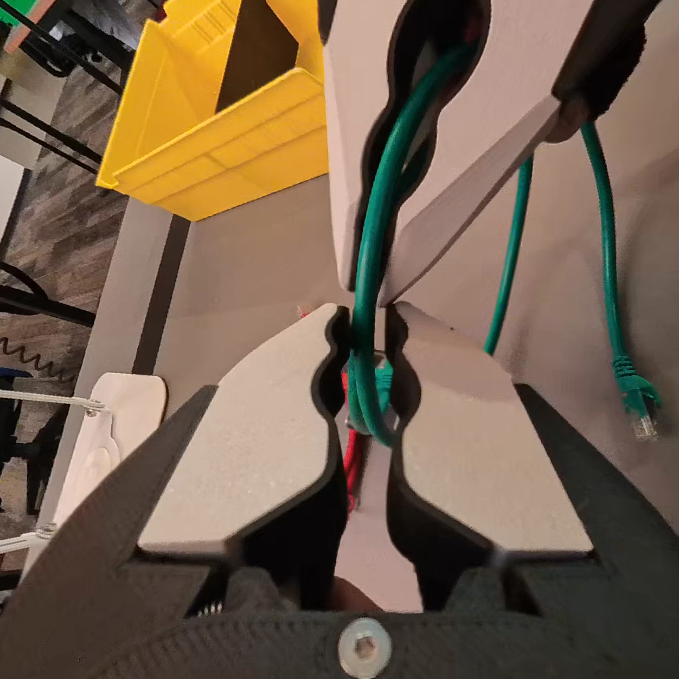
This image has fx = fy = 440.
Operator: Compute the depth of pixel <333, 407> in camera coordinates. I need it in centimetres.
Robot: 10.5 centimetres, roughly.
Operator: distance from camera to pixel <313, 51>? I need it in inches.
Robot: I'd say 18.1 inches.
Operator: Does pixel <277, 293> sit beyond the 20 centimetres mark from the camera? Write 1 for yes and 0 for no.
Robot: 1
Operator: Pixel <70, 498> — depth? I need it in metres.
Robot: About 0.511 metres.
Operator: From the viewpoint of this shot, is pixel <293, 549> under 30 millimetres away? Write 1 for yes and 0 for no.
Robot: 0
